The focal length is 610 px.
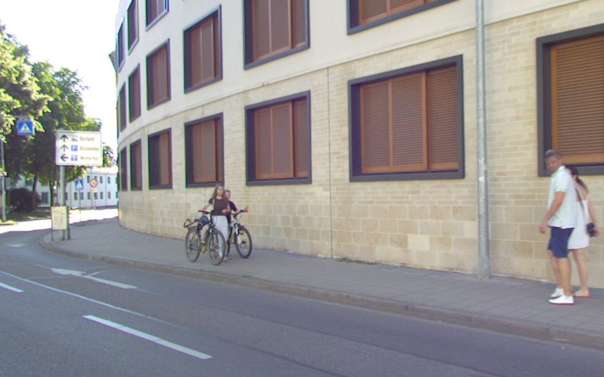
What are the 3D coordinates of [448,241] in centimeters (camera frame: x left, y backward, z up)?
(-258, -1048, -90)

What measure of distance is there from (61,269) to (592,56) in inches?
489

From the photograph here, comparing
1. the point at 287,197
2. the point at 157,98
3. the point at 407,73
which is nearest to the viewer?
the point at 407,73

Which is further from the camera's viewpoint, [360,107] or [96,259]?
[96,259]

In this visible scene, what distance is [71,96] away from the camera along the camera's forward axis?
2776 inches

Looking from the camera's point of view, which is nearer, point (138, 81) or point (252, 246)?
point (252, 246)

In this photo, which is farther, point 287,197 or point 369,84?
point 287,197

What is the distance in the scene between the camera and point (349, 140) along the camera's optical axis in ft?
41.4

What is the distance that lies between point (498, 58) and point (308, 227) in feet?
19.4

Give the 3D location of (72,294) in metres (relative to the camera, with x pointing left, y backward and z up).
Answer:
(3.84, -10.50, -1.74)

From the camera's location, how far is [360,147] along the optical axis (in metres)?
12.6

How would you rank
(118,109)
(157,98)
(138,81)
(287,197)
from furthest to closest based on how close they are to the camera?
1. (118,109)
2. (138,81)
3. (157,98)
4. (287,197)

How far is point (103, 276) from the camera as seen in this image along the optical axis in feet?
43.7

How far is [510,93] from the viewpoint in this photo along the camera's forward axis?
30.8 feet

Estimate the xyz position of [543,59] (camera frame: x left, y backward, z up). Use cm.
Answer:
(-368, -898, 190)

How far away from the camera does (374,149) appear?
40.3 ft

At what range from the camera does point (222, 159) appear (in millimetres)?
17360

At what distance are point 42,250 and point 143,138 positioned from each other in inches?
221

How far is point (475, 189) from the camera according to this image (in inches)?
393

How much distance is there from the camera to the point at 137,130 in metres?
26.2

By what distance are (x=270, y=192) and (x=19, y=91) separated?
4401 cm

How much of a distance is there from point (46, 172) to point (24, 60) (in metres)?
27.6

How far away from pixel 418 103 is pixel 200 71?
10058 millimetres
